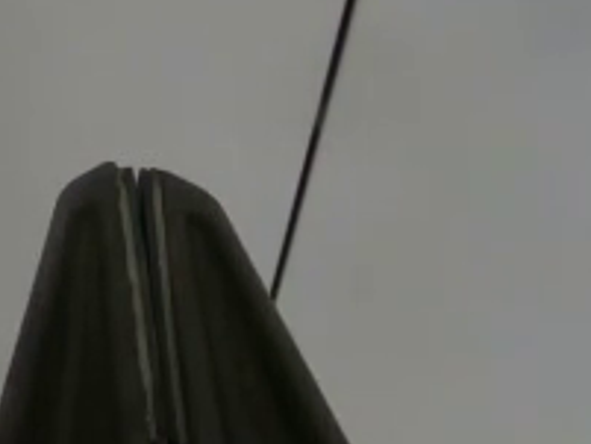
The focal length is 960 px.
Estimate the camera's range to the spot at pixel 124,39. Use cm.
approximately 44.0 cm
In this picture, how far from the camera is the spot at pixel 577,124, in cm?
approximately 48.3 cm
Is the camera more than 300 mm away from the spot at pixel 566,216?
yes
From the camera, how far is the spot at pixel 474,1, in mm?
approximately 436 mm
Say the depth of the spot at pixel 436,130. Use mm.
approximately 490 mm
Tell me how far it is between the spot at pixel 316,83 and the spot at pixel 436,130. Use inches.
approximately 2.5 in
